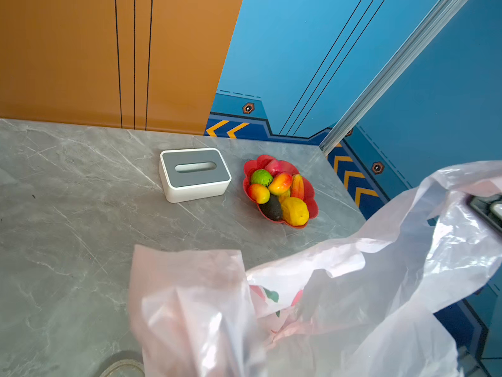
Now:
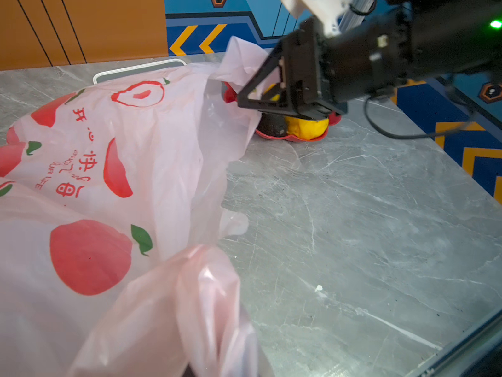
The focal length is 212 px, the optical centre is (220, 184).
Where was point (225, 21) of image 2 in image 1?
[248, 121]
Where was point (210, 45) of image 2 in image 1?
[234, 133]
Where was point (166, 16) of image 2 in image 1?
[210, 112]
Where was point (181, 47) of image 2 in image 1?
[214, 131]
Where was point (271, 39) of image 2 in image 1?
[277, 136]
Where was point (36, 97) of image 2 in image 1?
[112, 152]
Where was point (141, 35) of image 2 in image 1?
[189, 120]
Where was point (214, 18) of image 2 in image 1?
[241, 119]
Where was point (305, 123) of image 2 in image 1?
[294, 213]
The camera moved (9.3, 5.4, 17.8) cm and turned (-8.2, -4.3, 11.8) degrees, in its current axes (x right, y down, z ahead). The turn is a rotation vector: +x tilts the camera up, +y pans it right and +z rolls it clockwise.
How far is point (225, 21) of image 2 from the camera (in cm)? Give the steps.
Same point in image 1: (248, 121)
Lens distortion: small, but non-square pixels can throw off triangulation
Estimated depth ≈ 56.6 cm
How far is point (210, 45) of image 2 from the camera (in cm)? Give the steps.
Same point in image 1: (234, 133)
Lens distortion: small, but non-square pixels can throw off triangulation
Estimated depth ≈ 59.9 cm
